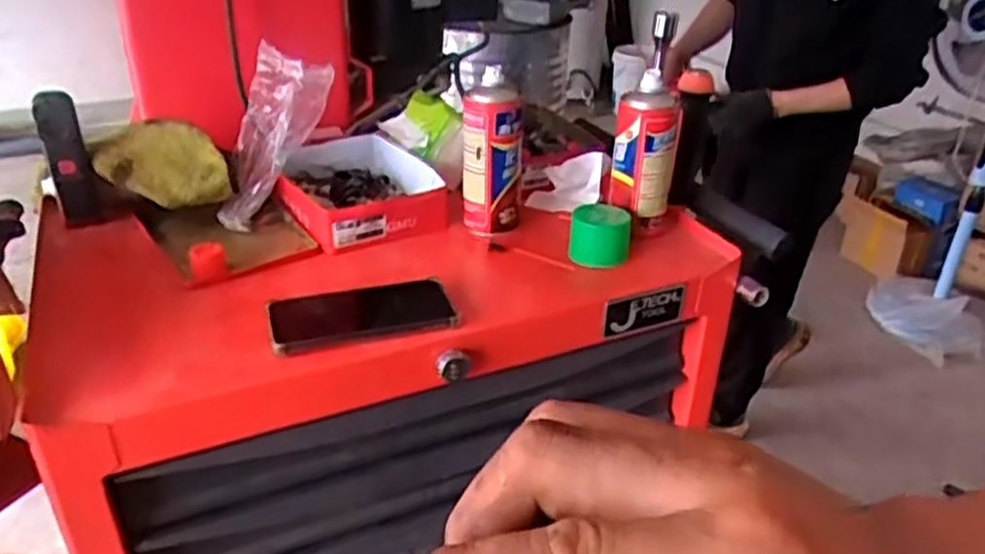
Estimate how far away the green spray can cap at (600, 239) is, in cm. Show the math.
Edge pixels: (600, 203), (600, 269)
True span ~ 7.0 cm
Span in pixels = 269 - 203 = 66 px
Focal length ~ 770 px
Distance from the camera = focal length * true span / span in pixels = 770 * 7.0 / 66 = 81.7 cm
